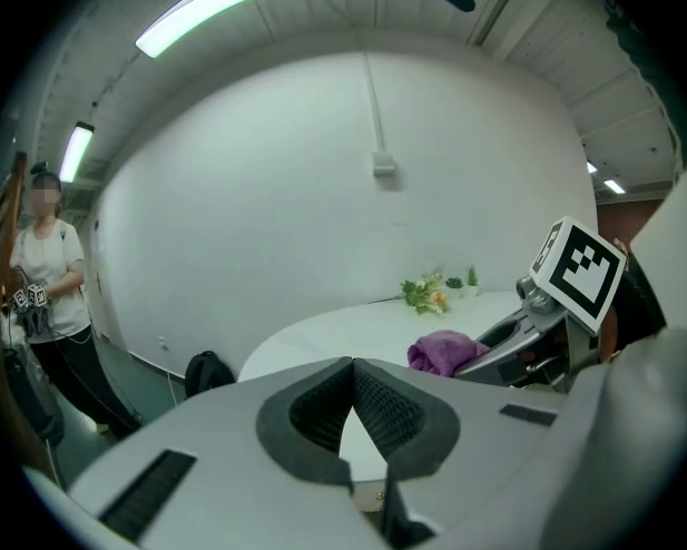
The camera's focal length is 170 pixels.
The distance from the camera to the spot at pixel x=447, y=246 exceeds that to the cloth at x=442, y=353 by 523 millimeters.
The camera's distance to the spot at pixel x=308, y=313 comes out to 759 millimeters.
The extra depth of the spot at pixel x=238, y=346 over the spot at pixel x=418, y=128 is 262 millimeters.
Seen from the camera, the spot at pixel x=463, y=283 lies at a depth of 635 millimeters.
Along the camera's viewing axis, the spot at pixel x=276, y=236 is 723 millimeters out.
